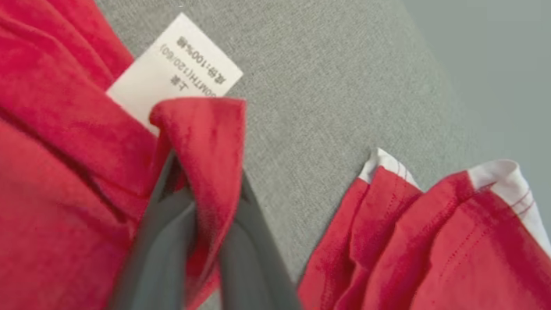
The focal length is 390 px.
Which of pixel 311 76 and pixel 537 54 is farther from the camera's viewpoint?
pixel 537 54

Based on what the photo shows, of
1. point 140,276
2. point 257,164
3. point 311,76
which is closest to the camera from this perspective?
point 140,276

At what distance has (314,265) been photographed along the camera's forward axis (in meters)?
0.186

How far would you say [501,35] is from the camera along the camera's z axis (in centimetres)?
59.4

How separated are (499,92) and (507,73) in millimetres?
32

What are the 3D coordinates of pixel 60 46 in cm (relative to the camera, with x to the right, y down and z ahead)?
(-6.2, -3.1, 9.9)

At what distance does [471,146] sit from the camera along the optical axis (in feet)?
1.185

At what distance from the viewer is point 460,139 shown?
1.136ft

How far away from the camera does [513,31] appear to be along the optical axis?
0.583m

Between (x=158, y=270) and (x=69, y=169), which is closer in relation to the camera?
(x=158, y=270)

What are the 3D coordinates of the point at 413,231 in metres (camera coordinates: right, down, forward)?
(0.065, 0.037, 0.212)

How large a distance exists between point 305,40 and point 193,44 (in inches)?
4.89

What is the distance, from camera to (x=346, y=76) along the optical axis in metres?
0.238

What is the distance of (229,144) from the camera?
8.2cm

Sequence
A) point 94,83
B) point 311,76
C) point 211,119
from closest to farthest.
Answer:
1. point 211,119
2. point 94,83
3. point 311,76

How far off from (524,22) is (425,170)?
0.417m

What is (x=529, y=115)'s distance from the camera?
635 mm

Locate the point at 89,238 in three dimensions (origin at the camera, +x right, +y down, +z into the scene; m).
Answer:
(-0.048, 0.023, 0.096)

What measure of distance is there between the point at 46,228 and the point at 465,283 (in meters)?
0.191

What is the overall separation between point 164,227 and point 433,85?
311mm

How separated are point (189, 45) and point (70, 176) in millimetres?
48

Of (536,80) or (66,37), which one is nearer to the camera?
(66,37)

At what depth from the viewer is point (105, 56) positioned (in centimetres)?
11.7
